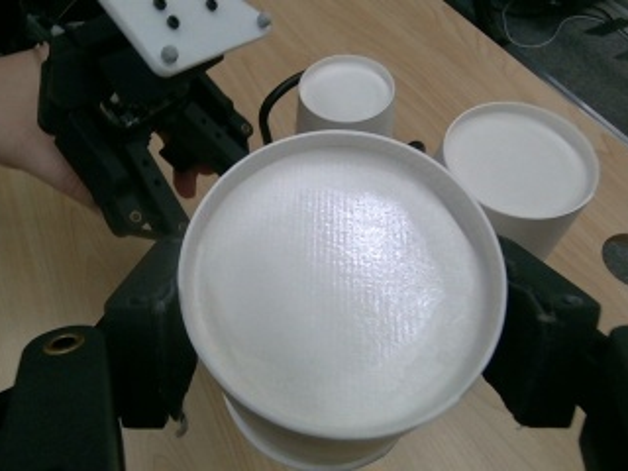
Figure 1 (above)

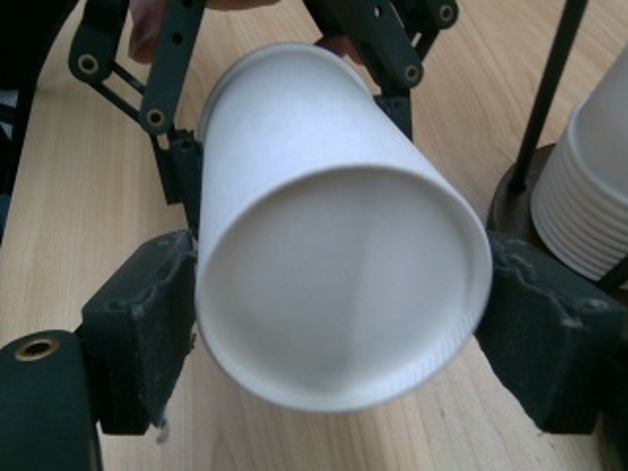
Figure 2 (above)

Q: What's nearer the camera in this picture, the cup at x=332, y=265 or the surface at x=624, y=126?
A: the cup at x=332, y=265
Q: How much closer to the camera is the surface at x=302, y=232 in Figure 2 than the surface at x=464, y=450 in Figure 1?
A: 8.6 inches
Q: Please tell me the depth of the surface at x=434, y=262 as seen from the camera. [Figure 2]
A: about 2.9 inches
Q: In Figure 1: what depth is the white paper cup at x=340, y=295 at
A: about 3.1 inches
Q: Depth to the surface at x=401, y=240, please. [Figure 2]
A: about 2.8 inches
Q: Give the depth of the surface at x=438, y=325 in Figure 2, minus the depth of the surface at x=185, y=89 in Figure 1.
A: -5.0 inches
